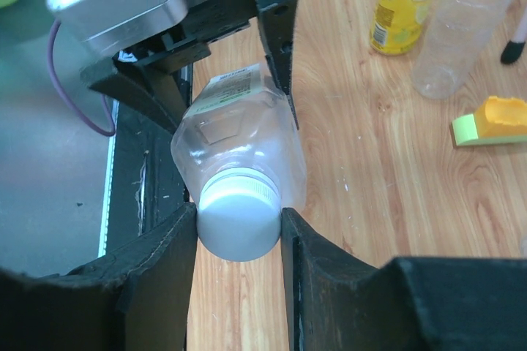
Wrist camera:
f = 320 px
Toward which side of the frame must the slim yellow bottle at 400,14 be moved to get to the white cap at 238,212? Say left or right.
left
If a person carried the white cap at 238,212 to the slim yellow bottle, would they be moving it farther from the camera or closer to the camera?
farther
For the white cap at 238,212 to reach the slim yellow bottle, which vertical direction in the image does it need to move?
up
